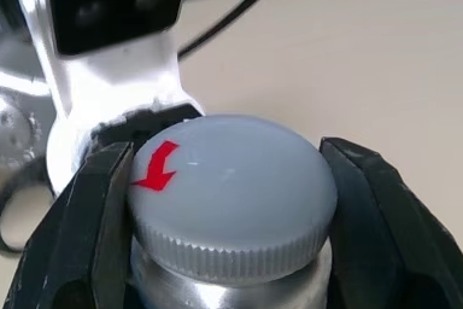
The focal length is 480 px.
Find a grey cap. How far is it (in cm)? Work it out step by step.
Position in the image: (233, 194)
Edge pixels: (131, 185), (332, 213)
Size in the image = √((332 - 131)² + (213 - 185)²) = 203 px
Physical size ≈ 4.6 cm
Distance = focal length × physical size / size in the image = 480 × 4.6 / 203 = 10.9 cm
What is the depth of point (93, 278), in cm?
7.9
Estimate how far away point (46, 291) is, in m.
0.075
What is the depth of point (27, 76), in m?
0.219
